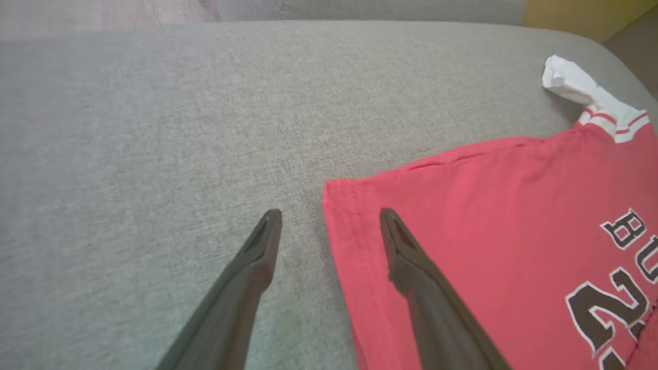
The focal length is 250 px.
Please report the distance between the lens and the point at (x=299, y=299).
119 mm
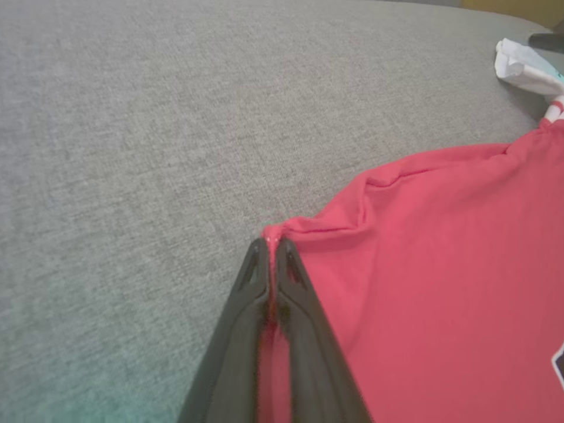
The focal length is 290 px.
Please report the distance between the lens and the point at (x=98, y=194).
97 mm
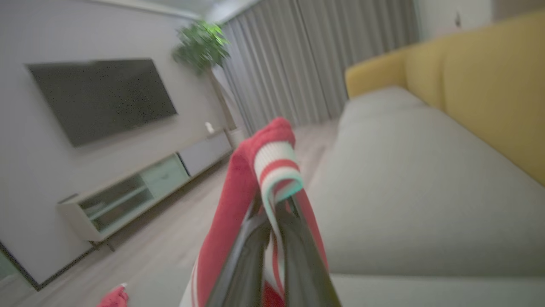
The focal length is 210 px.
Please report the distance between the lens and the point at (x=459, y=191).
480 mm
